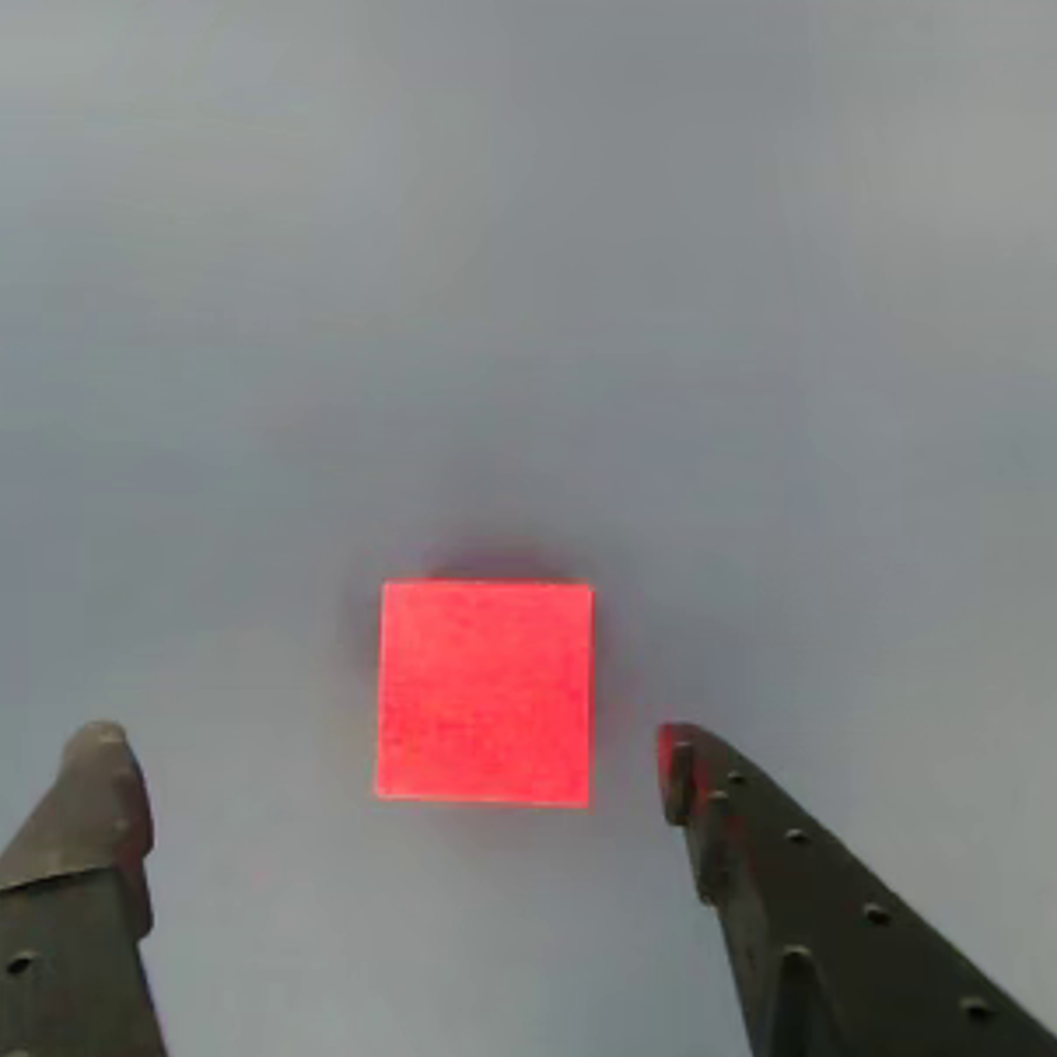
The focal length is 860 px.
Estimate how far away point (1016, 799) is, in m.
0.159
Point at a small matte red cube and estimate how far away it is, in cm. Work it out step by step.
Pixel: (484, 684)
Opposite edges: (484, 579), (484, 803)
Apparent size = 803 - 579 = 224 px
Physical size ≈ 3.4 cm
Depth = focal length · physical size / apparent size = 860 · 3.4 / 224 = 13.1 cm
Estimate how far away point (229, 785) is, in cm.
16.4
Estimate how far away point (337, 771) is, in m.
0.163
